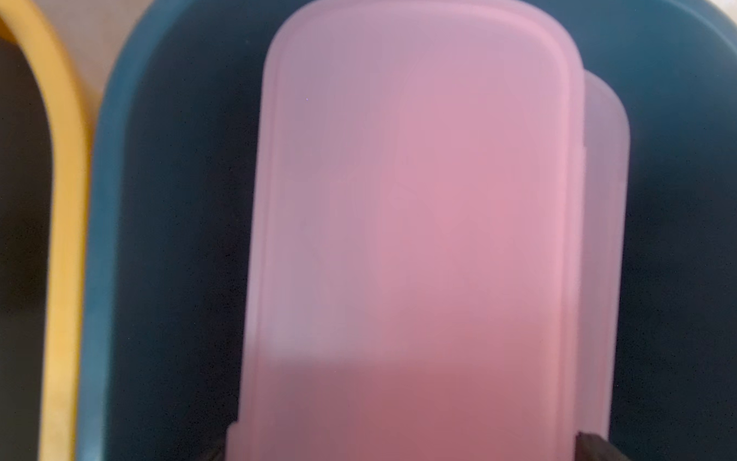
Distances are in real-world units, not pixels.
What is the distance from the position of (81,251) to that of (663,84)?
15.7cm

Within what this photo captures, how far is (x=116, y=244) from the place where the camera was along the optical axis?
7.7 cm

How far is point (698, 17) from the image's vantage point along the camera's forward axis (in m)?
0.093

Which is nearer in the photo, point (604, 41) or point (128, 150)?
point (128, 150)

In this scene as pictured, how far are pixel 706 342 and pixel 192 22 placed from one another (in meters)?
0.163

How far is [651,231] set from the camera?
0.123 meters

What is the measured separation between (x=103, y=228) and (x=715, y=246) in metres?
0.160

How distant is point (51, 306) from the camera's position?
0.248 feet

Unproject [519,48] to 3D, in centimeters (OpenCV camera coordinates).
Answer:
(3.7, -4.1, 9.0)

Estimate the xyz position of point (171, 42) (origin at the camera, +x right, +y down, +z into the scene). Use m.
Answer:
(-0.042, -0.037, 0.086)

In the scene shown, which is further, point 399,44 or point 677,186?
point 677,186

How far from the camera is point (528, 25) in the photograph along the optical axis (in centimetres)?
9.1

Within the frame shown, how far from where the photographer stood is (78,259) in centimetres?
7.6

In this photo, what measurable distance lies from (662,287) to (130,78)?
16.2 cm

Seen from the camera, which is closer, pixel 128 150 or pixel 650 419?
pixel 128 150

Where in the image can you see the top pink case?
[409,222]

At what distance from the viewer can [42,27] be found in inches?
3.36

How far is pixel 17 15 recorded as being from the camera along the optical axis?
0.279ft
